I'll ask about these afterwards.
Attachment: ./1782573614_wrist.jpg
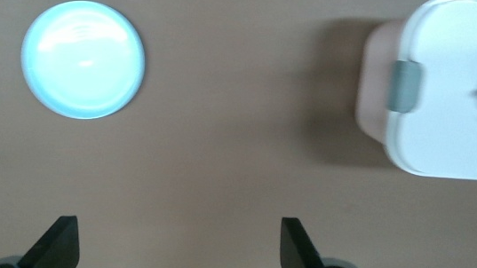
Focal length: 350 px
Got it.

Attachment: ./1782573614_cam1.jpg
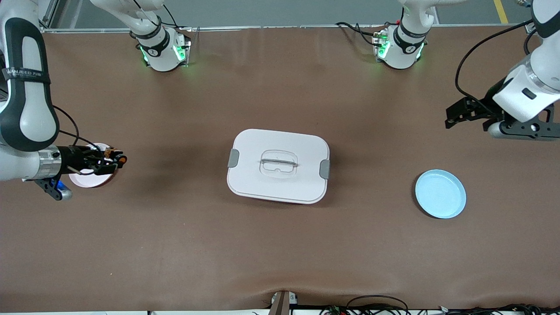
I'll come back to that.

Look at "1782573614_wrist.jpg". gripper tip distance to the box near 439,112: 0.428 metres
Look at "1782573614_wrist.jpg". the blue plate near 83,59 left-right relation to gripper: left
